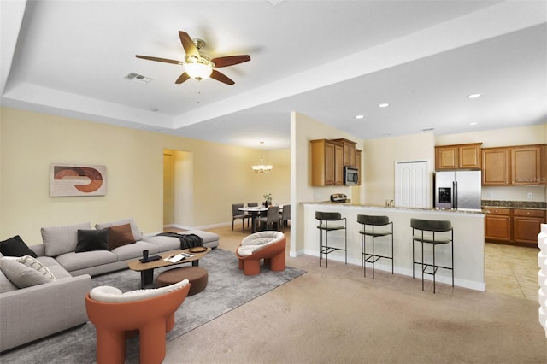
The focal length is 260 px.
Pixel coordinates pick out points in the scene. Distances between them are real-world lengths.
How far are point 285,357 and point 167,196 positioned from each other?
7.50 m

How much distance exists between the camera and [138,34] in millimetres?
2996

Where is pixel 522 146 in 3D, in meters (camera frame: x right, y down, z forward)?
(5.54, -0.79, 5.77)

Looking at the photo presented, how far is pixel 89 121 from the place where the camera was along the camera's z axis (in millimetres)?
5617

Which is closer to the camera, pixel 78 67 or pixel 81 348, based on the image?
pixel 81 348

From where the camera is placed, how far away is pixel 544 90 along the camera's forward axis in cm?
382

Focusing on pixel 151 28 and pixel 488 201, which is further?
pixel 488 201

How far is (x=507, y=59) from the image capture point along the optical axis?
2.96 meters

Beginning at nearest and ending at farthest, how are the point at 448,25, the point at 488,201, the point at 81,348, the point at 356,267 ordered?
the point at 81,348 < the point at 448,25 < the point at 356,267 < the point at 488,201

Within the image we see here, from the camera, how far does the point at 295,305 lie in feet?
9.77

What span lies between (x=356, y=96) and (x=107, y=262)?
458cm

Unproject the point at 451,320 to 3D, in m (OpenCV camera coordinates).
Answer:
(1.83, 1.42, 2.66)

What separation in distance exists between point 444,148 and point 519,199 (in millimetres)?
1942

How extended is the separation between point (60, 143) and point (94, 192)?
1155mm

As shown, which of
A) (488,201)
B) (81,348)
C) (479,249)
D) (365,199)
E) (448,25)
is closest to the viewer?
(81,348)

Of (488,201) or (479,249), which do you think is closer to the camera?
(479,249)

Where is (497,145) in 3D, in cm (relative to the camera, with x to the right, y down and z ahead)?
(540, -87, 624)

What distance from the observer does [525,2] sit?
7.97 feet

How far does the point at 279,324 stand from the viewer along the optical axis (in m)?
2.60

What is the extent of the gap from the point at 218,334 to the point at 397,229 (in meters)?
3.06

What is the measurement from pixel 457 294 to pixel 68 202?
6928mm

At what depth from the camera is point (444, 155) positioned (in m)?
6.59

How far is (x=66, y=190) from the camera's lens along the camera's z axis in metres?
5.27
